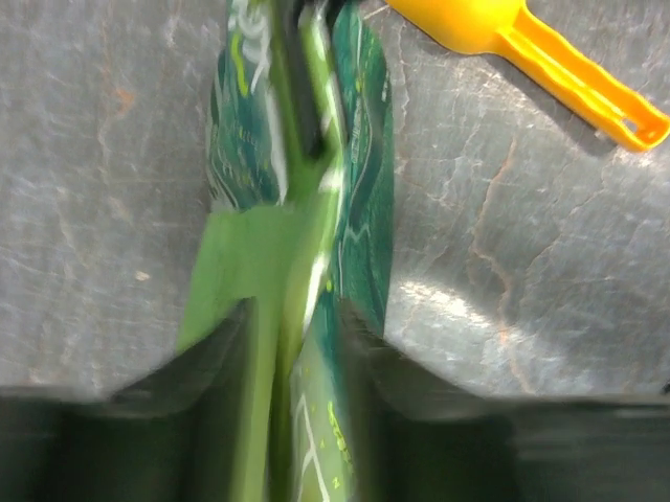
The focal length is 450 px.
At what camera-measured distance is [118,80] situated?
304 millimetres

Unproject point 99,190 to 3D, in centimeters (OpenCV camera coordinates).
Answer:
(-17.2, -4.4, 31.7)

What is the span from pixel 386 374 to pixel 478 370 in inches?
10.93

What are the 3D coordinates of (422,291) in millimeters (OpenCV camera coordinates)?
(62, 29, 329)

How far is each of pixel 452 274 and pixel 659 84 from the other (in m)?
0.178

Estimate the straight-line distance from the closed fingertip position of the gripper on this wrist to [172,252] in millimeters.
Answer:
206

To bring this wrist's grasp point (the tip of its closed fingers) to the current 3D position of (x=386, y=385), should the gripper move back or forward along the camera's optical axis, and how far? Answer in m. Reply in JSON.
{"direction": "back", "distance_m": 0.068}

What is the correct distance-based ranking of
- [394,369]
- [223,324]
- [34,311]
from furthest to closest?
[34,311] → [223,324] → [394,369]

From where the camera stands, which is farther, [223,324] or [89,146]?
[89,146]

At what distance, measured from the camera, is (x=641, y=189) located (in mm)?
317

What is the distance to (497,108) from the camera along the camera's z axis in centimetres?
30.8

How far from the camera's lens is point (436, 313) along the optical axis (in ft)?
1.089

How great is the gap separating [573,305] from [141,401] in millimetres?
330

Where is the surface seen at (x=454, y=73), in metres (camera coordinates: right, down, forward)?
(0.078, -0.117, 0.304)

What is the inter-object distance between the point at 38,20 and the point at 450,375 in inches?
15.27

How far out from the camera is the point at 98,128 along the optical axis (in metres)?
0.309

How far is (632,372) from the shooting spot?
1.114 feet

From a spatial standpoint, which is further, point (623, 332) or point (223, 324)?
point (623, 332)

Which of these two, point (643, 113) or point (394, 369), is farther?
point (643, 113)

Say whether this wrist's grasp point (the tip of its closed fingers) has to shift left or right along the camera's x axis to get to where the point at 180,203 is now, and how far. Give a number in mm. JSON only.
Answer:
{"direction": "left", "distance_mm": 98}

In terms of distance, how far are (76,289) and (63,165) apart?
9.3 centimetres

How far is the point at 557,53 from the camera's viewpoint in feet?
0.927

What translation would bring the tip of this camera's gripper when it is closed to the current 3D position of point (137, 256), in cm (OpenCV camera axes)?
(-13.3, -1.5, 17.6)

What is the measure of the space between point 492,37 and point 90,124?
274 millimetres

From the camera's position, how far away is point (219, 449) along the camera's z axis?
0.242 feet

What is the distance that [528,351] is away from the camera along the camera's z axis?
33.7cm

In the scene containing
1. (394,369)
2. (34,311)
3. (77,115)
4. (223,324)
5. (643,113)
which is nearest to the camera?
(394,369)
